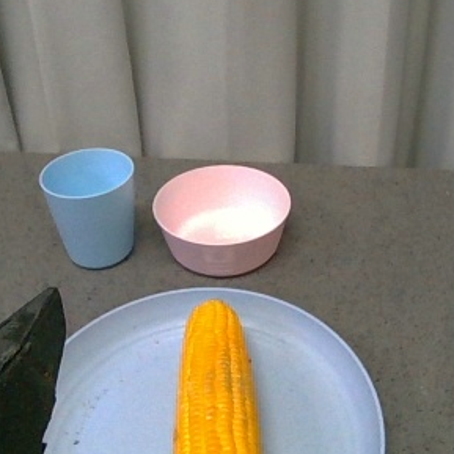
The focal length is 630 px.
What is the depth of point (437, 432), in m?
0.401
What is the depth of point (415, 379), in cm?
43.8
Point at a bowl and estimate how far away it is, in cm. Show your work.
Pixel: (220, 214)
Opposite edges: (157, 220), (285, 220)
Apparent span = 285 - 157 = 128 px
Actual span ~ 11.4 cm
Depth = focal length * actual span / apparent span = 630 * 11.4 / 128 = 56.1 cm
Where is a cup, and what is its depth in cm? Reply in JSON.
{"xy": [85, 214], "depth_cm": 50.6}
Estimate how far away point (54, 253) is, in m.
0.565
